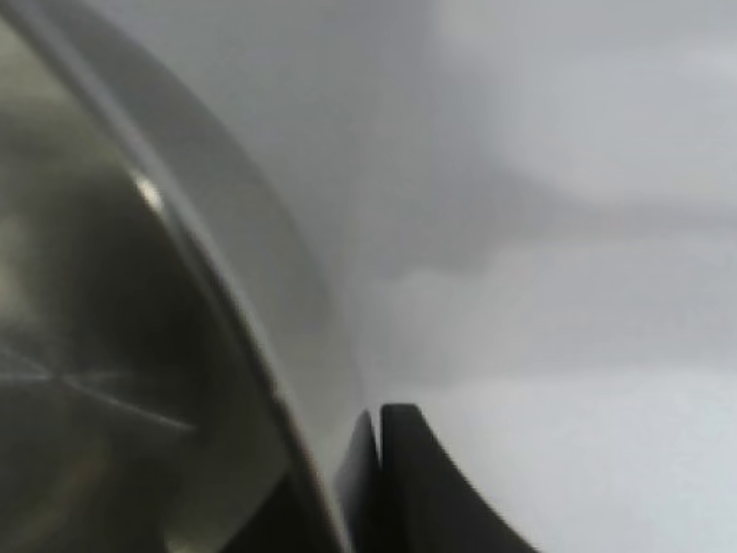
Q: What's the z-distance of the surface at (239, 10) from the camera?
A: 0.195 m
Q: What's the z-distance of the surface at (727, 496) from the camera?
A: 0.176 m
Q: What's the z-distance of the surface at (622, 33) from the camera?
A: 0.166 m
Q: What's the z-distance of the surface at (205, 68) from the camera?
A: 0.200 m
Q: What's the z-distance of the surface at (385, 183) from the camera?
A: 0.191 m
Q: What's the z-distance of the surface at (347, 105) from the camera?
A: 0.191 m
